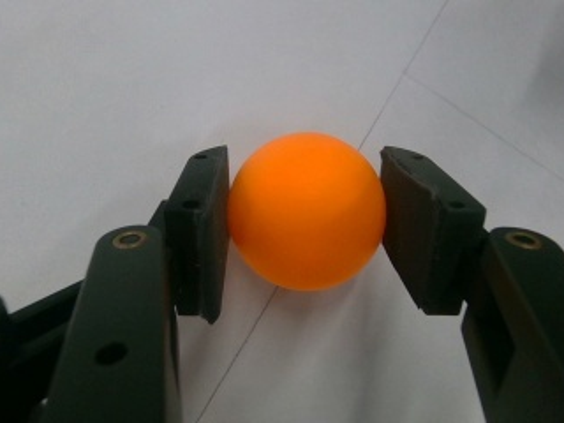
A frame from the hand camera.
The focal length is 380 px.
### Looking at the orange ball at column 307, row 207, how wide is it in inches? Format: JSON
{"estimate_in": 1.4}

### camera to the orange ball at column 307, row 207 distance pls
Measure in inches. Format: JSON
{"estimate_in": 2.9}

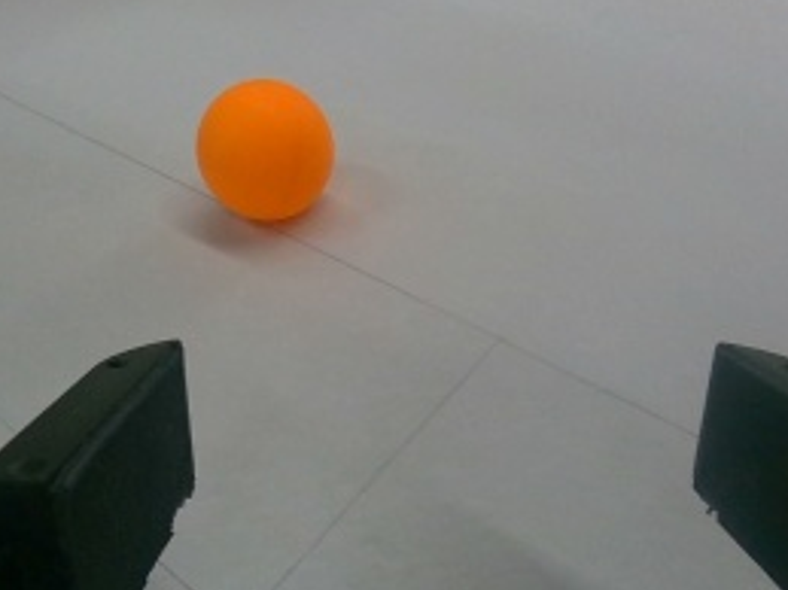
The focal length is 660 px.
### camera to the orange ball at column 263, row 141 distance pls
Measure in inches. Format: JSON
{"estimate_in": 7.1}

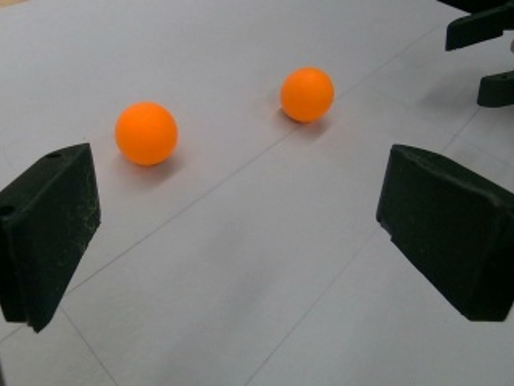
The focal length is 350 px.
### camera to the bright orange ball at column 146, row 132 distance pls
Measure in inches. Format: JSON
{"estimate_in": 8.2}

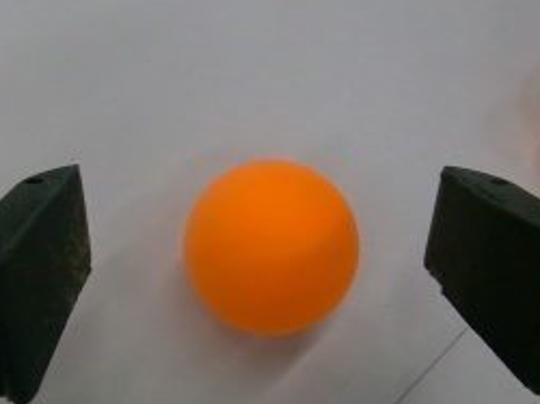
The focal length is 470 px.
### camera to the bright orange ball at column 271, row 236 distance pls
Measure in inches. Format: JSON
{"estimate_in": 3.7}

